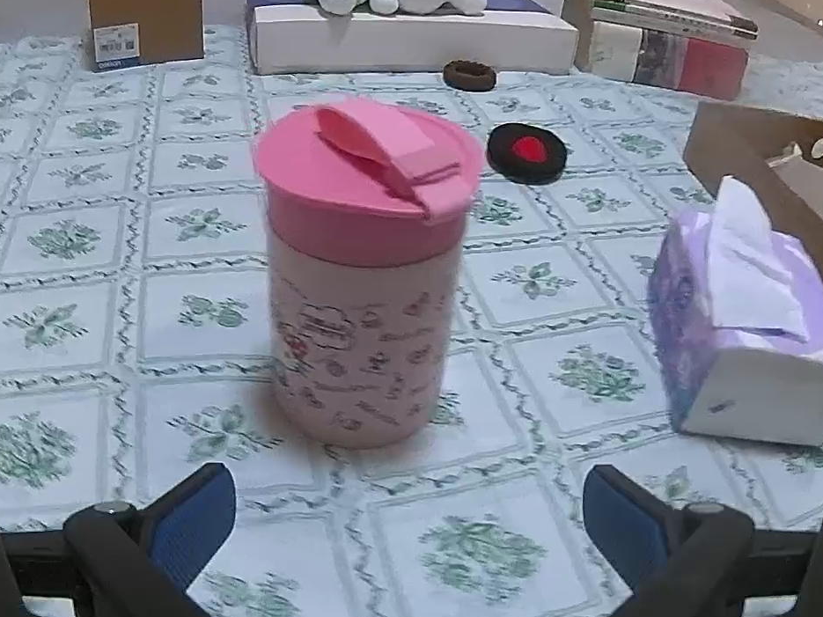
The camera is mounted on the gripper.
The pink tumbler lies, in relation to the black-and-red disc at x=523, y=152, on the left side of it in the image.
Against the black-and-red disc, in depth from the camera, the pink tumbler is closer.
